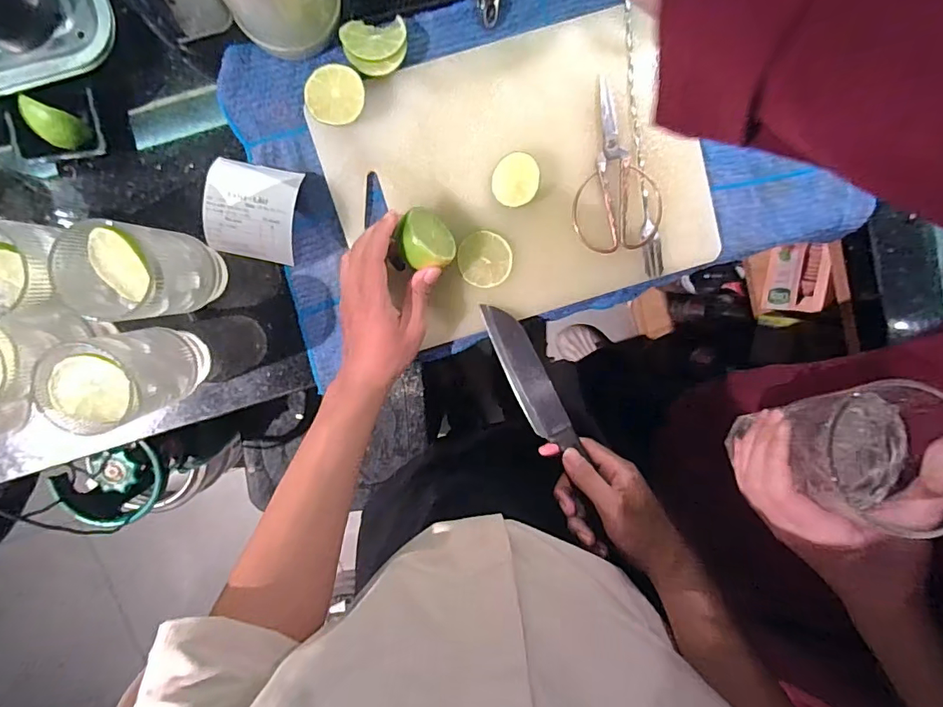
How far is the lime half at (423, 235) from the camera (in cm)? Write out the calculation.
Edges: (418, 207), (418, 270)
Physical size ≈ 5.5 cm
Apparent size = 270 - 207 = 63 px
Focal length ≈ 490 px
Depth = focal length · physical size / apparent size = 490 · 5.5 / 63 = 42.8 cm
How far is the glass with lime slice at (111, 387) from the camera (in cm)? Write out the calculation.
Edges: (33, 400), (211, 360)
Physical size ≈ 15.0 cm
Apparent size = √((211 - 33)² + (400 - 360)²) = 182 px
Depth = focal length · physical size / apparent size = 490 · 15.0 / 182 = 40.4 cm
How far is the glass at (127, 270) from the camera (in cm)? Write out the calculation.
Edges: (48, 260), (224, 290)
Physical size ≈ 14.4 cm
Apparent size = √((224 - 48)² + (290 - 260)²) = 179 px
Depth = focal length · physical size / apparent size = 490 · 14.4 / 179 = 39.4 cm
